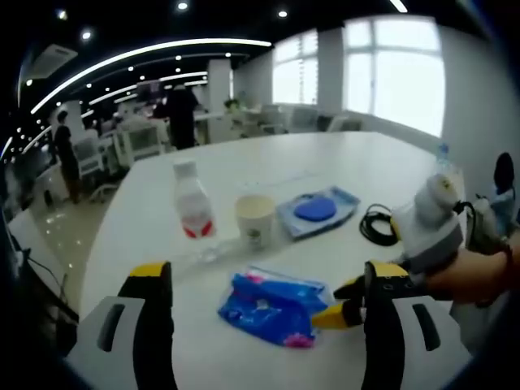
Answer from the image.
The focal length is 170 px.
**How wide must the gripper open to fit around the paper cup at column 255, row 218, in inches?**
2.2

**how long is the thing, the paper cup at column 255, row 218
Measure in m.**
0.095

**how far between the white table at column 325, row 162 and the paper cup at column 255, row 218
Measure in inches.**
20.4

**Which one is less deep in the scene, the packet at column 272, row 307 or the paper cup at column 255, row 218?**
packet

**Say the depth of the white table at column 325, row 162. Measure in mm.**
678

